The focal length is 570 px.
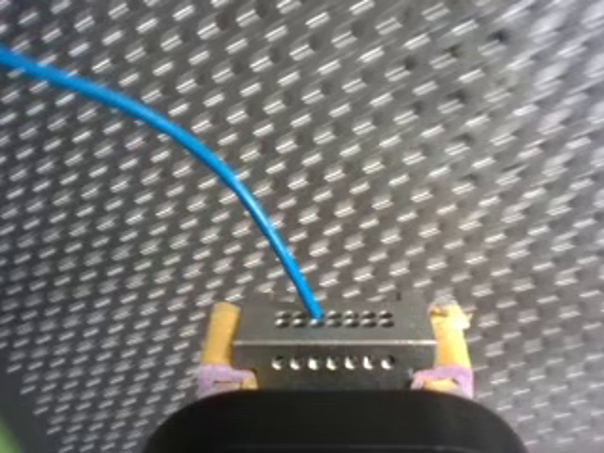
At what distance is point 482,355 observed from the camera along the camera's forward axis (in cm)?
31.6

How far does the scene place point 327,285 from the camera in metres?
0.320

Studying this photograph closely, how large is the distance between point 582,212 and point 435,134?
0.080m

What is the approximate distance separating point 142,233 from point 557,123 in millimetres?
228

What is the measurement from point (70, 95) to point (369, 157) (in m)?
0.157

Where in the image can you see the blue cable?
(210,157)

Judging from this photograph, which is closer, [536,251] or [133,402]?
[536,251]

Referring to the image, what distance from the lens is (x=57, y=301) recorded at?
375mm

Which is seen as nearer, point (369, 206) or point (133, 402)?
point (369, 206)

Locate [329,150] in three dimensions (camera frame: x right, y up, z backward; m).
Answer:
(0.014, 0.038, -0.283)

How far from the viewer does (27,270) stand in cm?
36.9

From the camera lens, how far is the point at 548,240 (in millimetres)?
276

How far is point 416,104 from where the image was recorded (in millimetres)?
259

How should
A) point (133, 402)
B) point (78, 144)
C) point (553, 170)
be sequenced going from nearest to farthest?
point (553, 170) < point (78, 144) < point (133, 402)

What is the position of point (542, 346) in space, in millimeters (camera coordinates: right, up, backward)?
(131, -65, -304)

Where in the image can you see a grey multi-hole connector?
(333,346)

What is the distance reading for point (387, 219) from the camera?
293mm

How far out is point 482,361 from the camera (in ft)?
1.042

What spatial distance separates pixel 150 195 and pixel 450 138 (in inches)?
6.51
